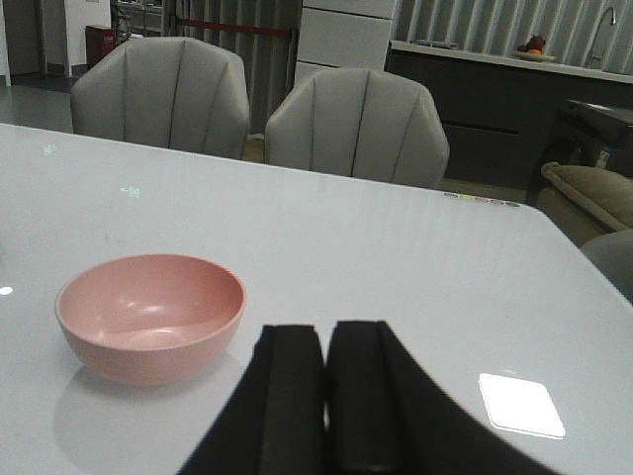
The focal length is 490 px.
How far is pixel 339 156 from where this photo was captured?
1330 mm

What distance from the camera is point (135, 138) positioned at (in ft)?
4.536

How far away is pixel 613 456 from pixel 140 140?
4.324 feet

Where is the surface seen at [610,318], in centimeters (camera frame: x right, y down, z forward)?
(33.0, 10.3, 54.8)

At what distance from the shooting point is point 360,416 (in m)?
0.086

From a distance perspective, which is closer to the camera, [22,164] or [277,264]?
[277,264]

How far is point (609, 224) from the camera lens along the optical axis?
1.238 meters

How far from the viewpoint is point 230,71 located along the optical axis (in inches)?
52.27

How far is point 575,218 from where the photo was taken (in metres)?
1.400

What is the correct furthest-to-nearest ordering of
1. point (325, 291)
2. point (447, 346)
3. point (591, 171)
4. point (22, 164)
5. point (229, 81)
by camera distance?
point (591, 171) → point (229, 81) → point (22, 164) → point (325, 291) → point (447, 346)

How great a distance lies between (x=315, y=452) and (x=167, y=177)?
0.752 m

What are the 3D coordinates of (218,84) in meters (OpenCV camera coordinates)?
(-0.261, -0.383, 1.326)

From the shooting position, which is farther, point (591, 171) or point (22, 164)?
point (591, 171)

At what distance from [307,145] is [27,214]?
0.796 m

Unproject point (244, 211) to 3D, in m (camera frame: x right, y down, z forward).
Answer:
(-0.099, -0.021, 0.694)

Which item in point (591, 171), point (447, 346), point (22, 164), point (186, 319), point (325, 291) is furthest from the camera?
point (591, 171)

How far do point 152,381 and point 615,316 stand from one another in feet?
1.648

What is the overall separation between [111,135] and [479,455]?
4.700 feet

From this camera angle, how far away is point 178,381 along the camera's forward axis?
14.51 inches

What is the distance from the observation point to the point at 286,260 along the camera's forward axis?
571 millimetres

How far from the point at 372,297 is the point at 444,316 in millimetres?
76

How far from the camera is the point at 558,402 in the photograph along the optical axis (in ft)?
1.331

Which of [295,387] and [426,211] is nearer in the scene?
[295,387]
